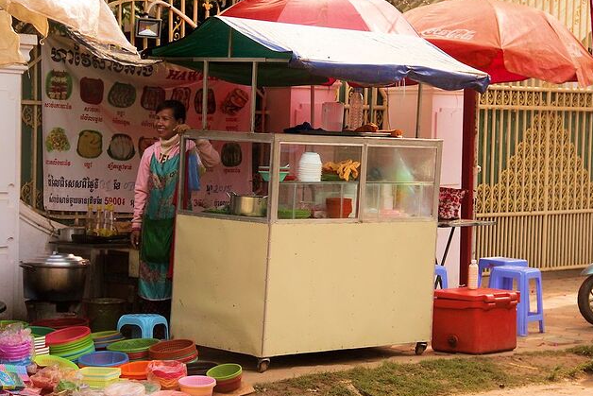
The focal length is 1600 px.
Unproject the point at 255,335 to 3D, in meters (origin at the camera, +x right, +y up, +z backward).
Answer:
(-0.29, -0.96, -11.28)

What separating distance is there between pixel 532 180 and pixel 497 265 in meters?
4.26

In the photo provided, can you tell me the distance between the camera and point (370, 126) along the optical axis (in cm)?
1295

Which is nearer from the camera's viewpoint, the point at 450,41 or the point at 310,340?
the point at 310,340

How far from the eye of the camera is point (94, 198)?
1377cm

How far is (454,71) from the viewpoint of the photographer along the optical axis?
1209 cm

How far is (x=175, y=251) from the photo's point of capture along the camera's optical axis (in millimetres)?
12008

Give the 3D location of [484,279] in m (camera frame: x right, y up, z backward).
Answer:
(2.15, -0.93, -18.30)

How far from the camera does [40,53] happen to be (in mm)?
13242

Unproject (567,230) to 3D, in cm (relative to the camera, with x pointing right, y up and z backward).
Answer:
(333, -39, -1972)

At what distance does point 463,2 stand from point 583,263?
6.18 metres

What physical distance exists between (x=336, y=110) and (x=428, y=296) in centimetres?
183

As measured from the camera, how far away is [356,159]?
11990 millimetres

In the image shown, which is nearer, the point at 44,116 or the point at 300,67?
the point at 300,67

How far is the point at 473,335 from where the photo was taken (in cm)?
1276

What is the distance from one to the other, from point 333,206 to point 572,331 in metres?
4.07

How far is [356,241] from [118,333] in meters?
1.88

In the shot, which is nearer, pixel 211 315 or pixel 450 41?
pixel 211 315

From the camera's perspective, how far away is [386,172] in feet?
40.5

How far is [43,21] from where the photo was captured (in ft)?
32.7

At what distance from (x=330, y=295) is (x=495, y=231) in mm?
7056
